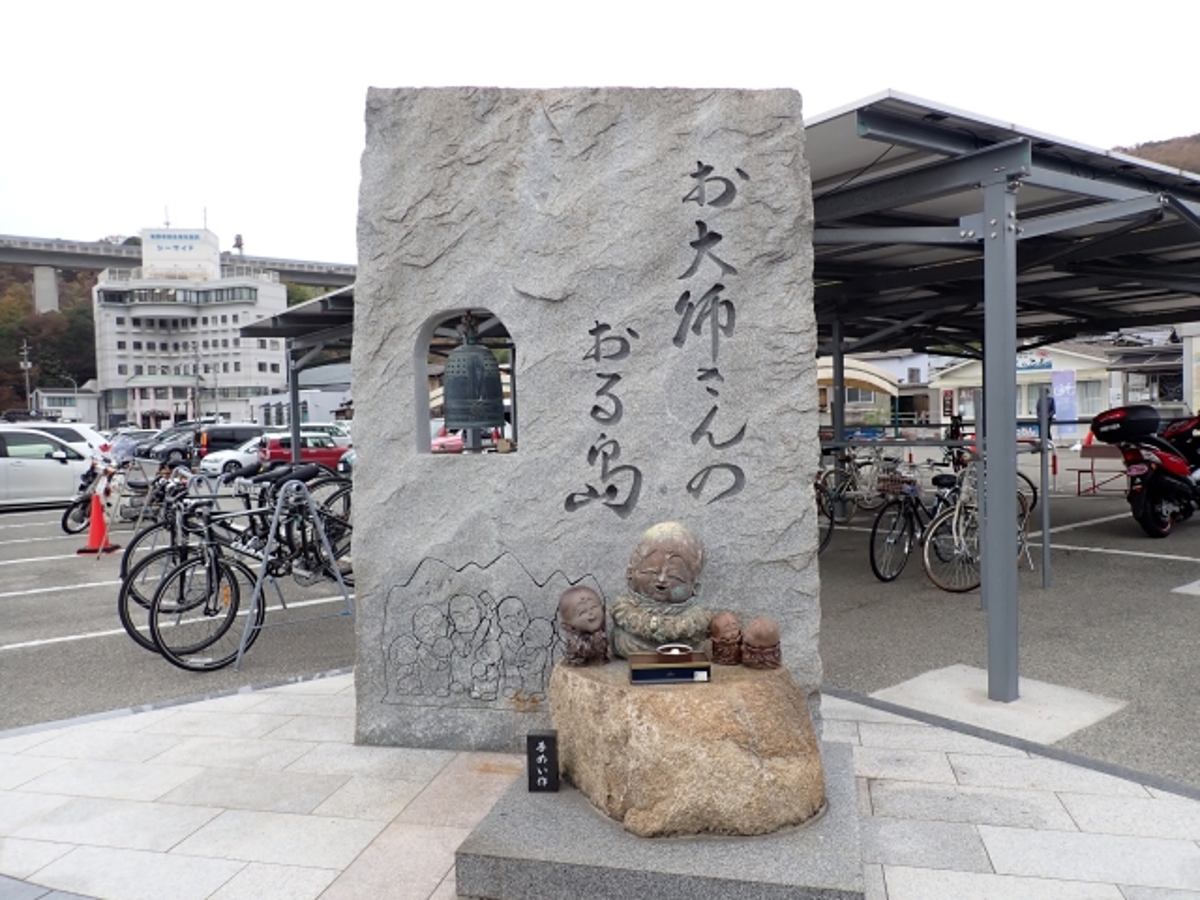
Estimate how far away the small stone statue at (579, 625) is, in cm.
338.1
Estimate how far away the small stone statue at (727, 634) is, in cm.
328.5
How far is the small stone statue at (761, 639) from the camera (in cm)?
321.1
